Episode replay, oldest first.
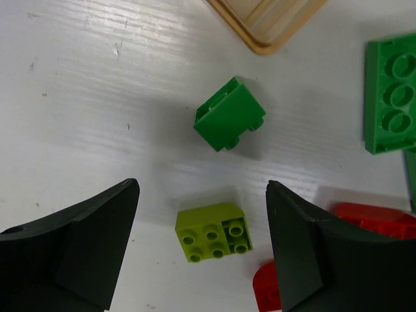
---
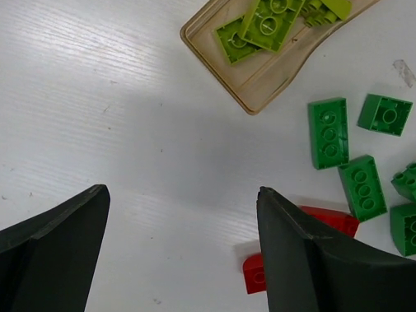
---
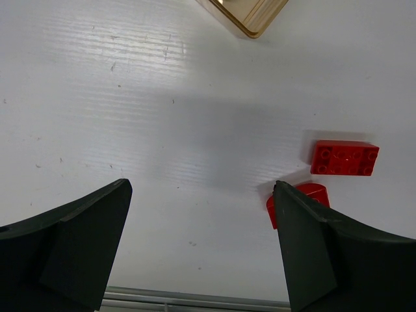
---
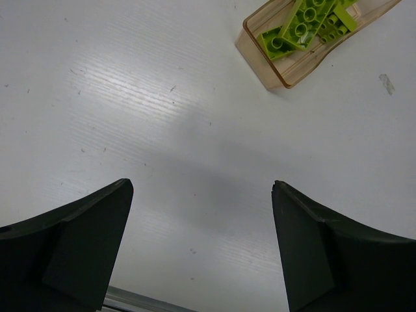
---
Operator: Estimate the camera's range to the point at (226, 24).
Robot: 30.1 centimeters
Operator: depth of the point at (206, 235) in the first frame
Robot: 16.5 centimeters
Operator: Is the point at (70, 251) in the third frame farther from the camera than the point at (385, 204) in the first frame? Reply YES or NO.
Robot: NO
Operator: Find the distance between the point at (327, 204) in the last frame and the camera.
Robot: 34.7 centimeters
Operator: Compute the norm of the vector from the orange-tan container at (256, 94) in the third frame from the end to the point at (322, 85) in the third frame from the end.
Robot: 6.2 centimeters
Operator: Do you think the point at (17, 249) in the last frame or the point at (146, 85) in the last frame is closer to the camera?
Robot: the point at (17, 249) in the last frame
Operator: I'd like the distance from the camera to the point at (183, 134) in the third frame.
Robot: 25.6 centimeters
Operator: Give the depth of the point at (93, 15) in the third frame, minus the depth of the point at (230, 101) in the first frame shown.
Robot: 9.5 centimeters
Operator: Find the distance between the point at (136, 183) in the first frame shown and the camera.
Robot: 14.8 centimeters
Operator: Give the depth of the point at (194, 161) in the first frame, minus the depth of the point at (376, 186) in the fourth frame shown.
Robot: -18.2 centimeters
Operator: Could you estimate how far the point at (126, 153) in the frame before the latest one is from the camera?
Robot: 26.1 centimeters
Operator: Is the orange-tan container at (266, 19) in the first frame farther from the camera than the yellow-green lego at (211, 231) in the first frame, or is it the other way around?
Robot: the yellow-green lego
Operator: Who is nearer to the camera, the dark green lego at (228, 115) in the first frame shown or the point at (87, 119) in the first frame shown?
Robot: the dark green lego at (228, 115) in the first frame shown
